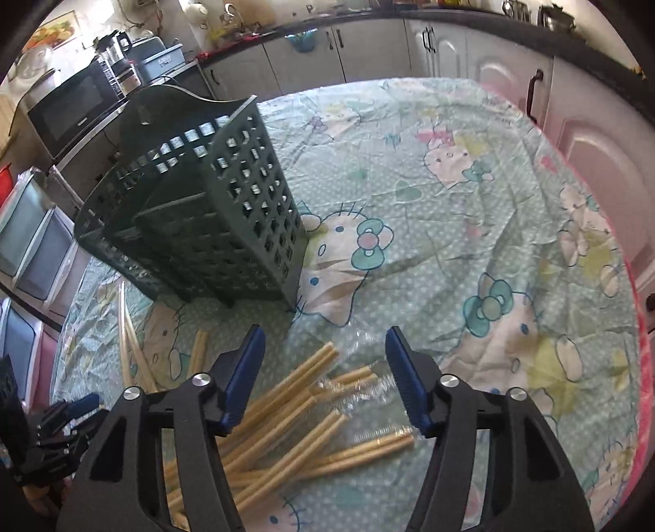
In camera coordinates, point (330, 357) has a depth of 146 mm.
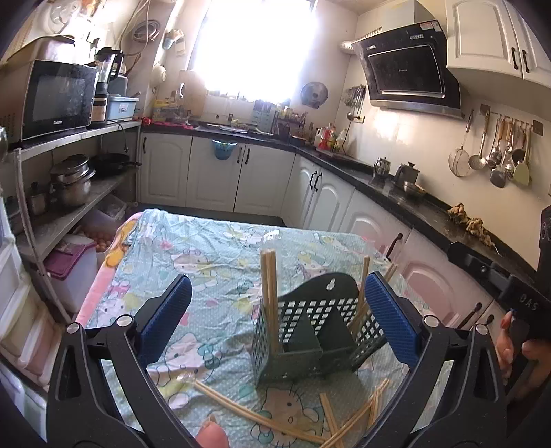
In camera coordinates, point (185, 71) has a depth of 1536 mm.
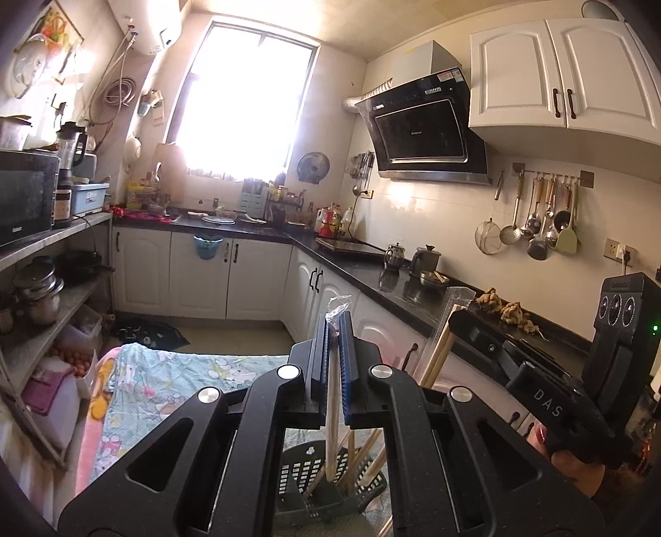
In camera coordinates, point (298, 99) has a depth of 2023 mm.
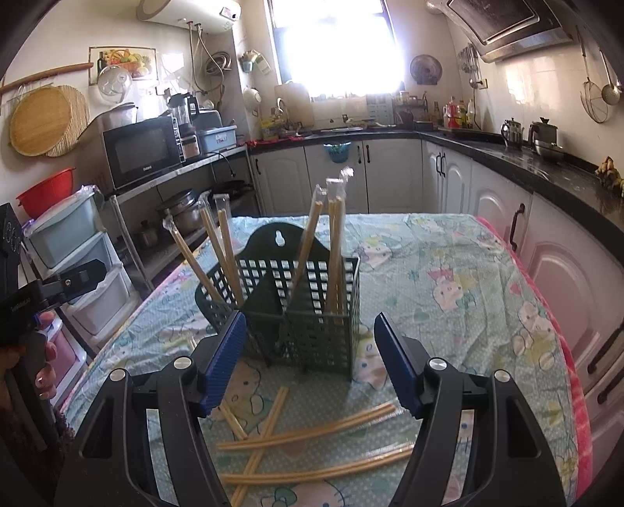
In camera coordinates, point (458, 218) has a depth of 538 mm.
